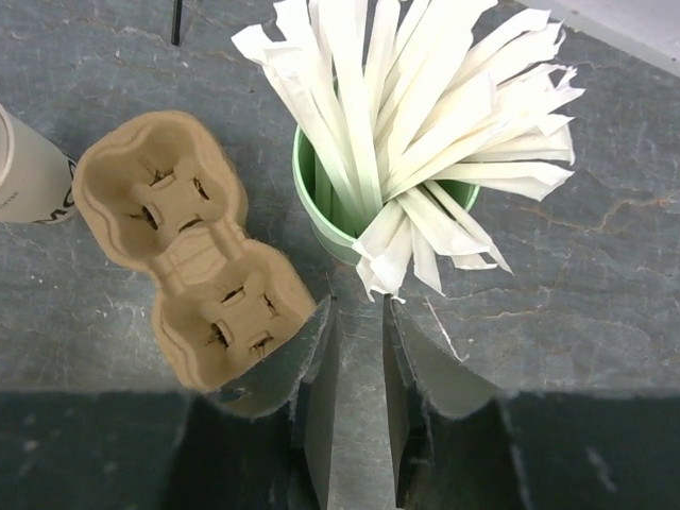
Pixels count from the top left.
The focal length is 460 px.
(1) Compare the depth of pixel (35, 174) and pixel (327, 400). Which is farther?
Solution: pixel (35, 174)
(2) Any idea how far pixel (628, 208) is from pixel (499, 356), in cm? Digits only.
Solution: 18.2
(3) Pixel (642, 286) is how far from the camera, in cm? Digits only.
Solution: 40.1
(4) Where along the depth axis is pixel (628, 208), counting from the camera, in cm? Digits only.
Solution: 40.7
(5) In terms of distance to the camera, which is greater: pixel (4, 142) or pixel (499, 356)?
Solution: pixel (499, 356)
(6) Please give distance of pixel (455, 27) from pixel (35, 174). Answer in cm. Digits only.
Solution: 29.3
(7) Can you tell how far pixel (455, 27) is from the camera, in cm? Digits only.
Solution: 19.3
